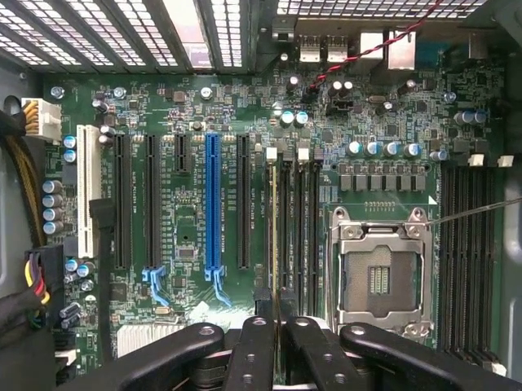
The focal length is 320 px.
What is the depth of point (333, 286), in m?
0.226
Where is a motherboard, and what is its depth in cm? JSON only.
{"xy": [247, 183], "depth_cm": 21.9}
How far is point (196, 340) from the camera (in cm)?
9.4
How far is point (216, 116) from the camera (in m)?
0.221
